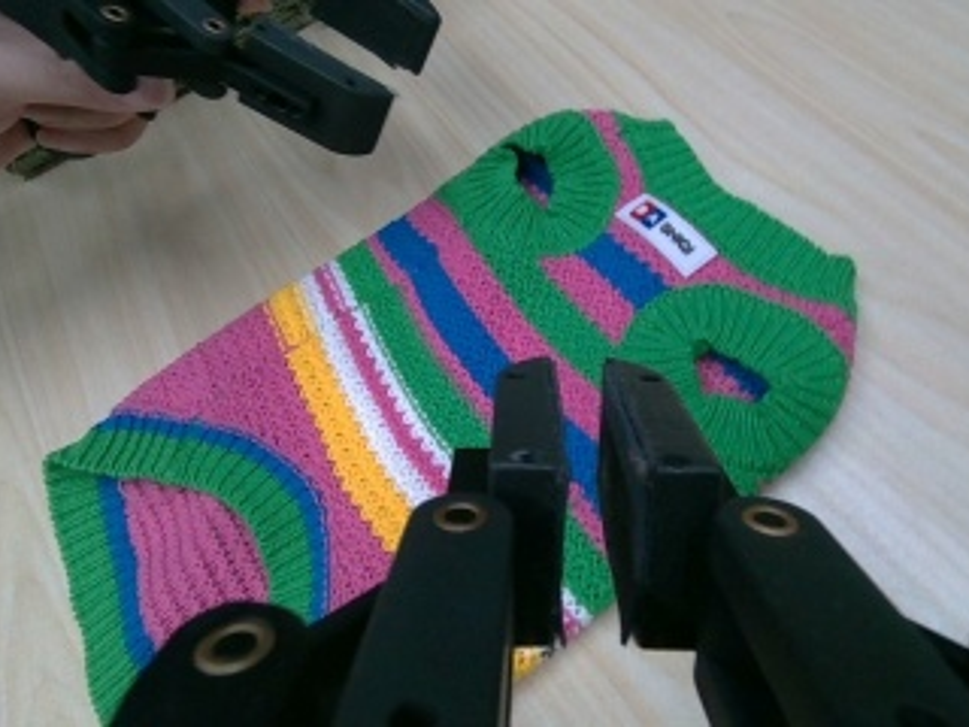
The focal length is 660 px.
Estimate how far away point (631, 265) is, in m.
0.23
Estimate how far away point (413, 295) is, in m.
0.24
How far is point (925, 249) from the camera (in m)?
0.22
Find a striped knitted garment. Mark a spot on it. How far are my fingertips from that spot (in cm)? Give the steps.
Where the fingertips would meet: at (563, 401), depth ~ 11.2 cm
Striped knitted garment: at (579, 255), depth ~ 23.4 cm
Ahead = object depth - fingertip depth = 23.4 - 11.2 = 12.2 cm
Right of the fingertips ~ 1.6 cm
Down from the fingertips ~ -4.5 cm
Total distance = sqrt(ahead**2 + right**2 + down**2) = sqrt(12.2**2 + 1.6**2 + (-4.5)**2) = 13.1 cm
